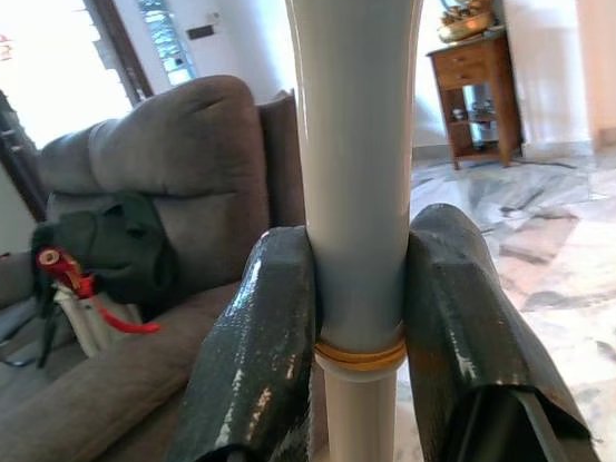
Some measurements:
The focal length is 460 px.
1. Between the spot at (588, 397) and the white brush handle at (354, 175), which is further from where the shot was taken?
spot at (588, 397)
2. Depth reading at the spot at (202, 269)? Answer in cm. Number only.
86.4
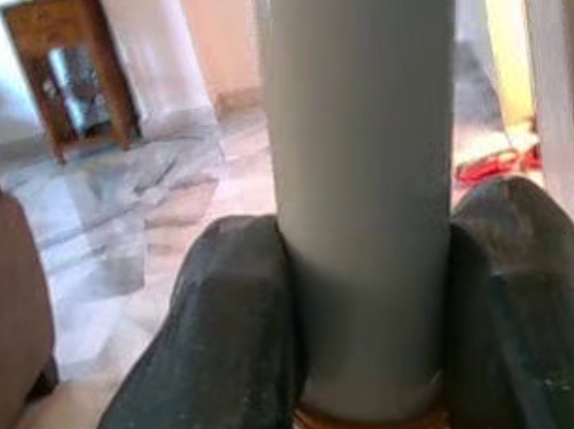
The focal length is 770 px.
3. Depth reading at the spot at (389, 44)? Answer in cm. Number only.
7.5
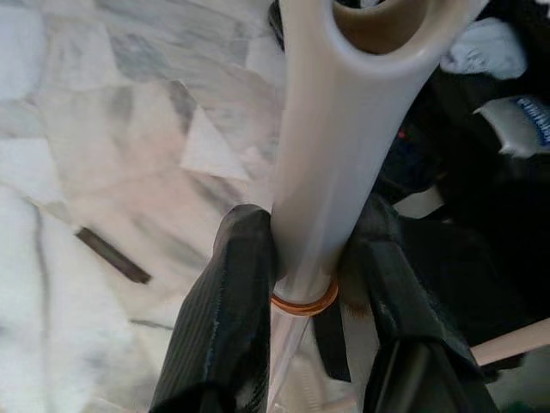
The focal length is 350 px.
4. Depth reading at the handle at (343, 129)? Answer in cm. Number only.
6.1
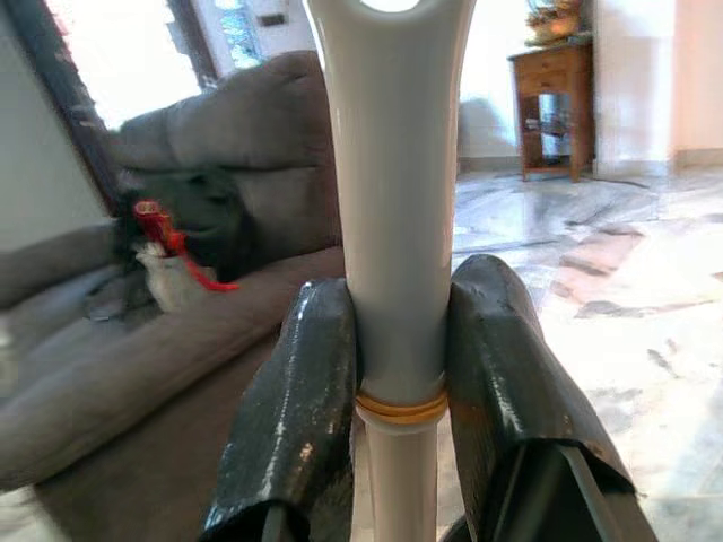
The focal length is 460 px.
5. Depth reading at the white broom handle at (392, 202)? Answer in cm. Number only.
7.6
